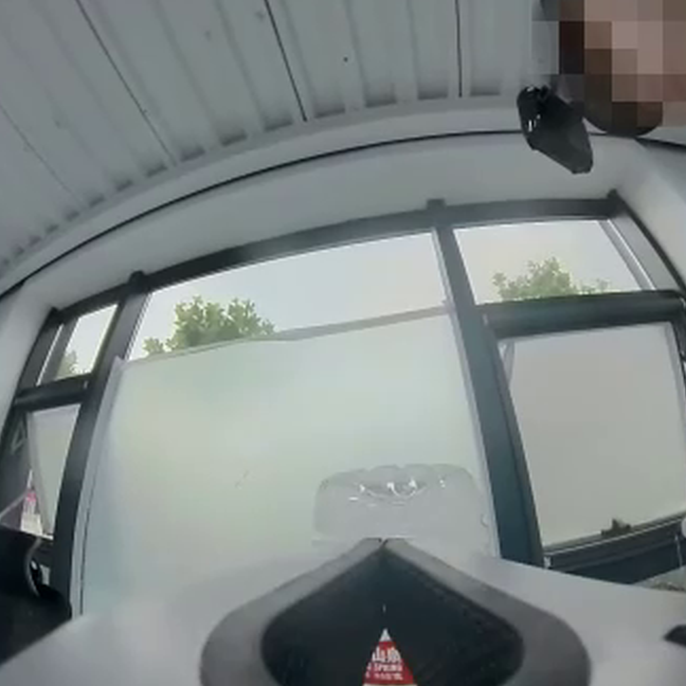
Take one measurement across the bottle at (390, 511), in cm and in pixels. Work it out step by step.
True size ≈ 21.7 cm
Endpoints: (314, 511), (485, 511)
Apparent size = 485 - 314 = 171 px
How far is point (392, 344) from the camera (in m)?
1.14
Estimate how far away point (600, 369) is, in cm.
101.2
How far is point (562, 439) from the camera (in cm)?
95.5
